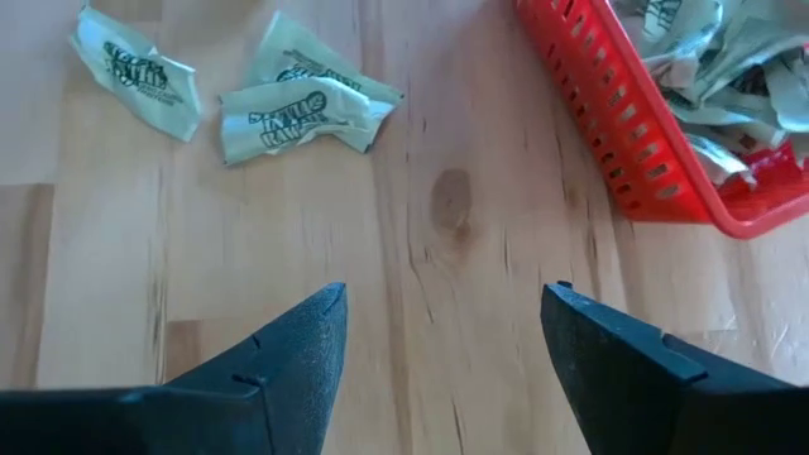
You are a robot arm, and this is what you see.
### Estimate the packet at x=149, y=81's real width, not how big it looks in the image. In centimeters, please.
2.7cm

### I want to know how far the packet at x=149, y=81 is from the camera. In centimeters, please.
16.6cm

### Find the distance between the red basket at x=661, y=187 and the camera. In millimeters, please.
130mm

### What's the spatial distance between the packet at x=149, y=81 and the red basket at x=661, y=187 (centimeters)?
19.5cm

